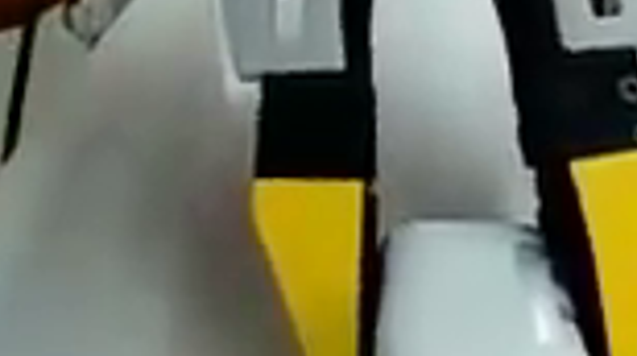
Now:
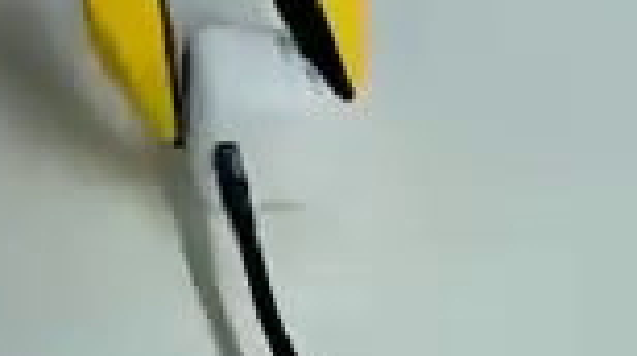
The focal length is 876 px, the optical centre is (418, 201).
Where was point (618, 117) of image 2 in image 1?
out of view
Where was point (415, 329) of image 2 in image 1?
out of view
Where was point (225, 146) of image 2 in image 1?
out of view
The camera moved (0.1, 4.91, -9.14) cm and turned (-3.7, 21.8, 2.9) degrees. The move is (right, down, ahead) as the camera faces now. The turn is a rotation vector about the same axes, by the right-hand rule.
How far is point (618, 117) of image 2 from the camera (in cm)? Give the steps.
Same point in image 1: out of view, so can't triangulate
Estimated depth ≈ 34.8 cm
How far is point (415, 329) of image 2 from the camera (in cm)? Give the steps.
Same point in image 1: out of view, so can't triangulate
Estimated depth ≈ 20.8 cm
